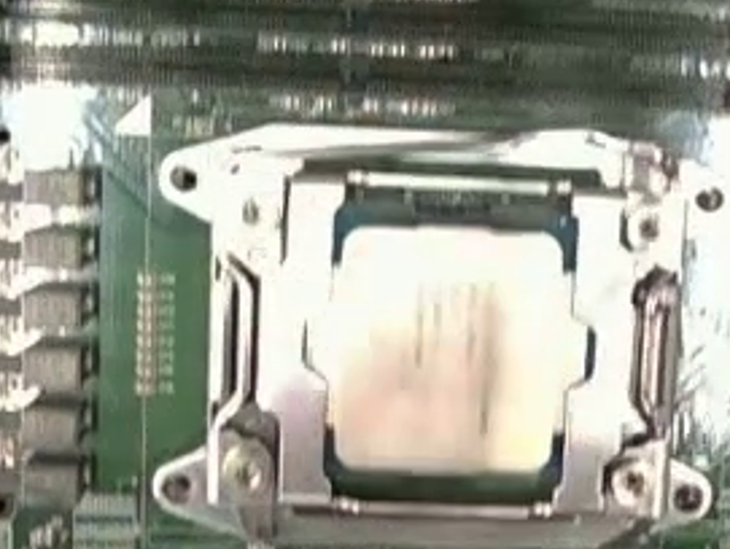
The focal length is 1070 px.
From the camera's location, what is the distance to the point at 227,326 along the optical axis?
18.8 cm

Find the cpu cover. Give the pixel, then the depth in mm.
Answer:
(440, 173), 187 mm

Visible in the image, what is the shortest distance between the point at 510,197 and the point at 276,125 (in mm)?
43

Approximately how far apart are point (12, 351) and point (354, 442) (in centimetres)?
6.2

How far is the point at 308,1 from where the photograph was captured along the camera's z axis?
7.24 inches

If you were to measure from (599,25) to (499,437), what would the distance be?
0.07m

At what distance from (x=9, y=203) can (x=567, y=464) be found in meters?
0.11

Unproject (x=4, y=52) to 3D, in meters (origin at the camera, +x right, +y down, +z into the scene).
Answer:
(-0.061, -0.038, 0.182)

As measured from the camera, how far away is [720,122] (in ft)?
0.62

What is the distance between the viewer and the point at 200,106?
7.35 inches

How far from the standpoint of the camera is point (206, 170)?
0.615 ft

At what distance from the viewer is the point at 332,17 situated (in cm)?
18.4

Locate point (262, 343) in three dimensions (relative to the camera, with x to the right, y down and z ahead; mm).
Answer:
(-18, 12, 188)

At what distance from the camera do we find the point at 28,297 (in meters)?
0.18

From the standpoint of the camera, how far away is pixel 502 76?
18.7cm
